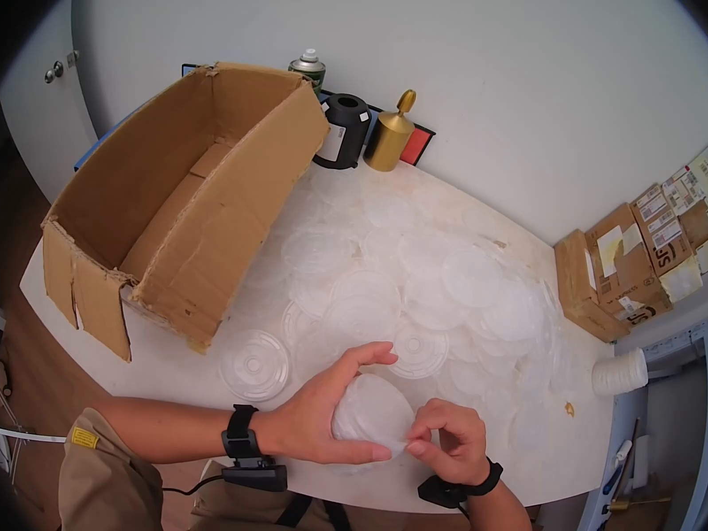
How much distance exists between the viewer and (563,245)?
1.708 feet

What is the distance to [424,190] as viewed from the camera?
20.00 inches

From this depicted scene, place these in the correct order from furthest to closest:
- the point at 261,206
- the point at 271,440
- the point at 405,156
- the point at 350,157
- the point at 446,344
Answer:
1. the point at 405,156
2. the point at 350,157
3. the point at 446,344
4. the point at 261,206
5. the point at 271,440

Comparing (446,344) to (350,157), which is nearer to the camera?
(446,344)

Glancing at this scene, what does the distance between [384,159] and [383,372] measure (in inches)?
14.86

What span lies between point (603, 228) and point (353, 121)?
59.2 cm

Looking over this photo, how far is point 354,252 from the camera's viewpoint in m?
0.341

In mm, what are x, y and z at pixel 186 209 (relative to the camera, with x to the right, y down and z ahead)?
(-130, -45, 179)

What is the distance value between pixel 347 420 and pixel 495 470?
200mm

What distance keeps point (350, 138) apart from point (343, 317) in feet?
0.959

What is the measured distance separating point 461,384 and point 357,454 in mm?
200

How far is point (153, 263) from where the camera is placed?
0.154 m

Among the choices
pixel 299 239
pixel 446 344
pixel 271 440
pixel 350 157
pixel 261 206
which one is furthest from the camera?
pixel 350 157

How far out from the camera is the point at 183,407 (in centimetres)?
21.7

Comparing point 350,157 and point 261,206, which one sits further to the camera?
point 350,157

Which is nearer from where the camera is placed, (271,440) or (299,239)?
(271,440)

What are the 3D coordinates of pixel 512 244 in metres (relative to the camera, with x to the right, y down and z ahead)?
(0.337, -0.049, 0.514)

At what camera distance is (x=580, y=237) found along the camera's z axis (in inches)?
18.68

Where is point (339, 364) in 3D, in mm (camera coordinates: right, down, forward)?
(-15, 94, 246)

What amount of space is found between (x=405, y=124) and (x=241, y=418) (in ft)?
1.616

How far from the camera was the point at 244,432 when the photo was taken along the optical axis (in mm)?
209

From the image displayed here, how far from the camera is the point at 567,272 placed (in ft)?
1.573

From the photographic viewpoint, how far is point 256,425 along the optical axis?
0.220 meters
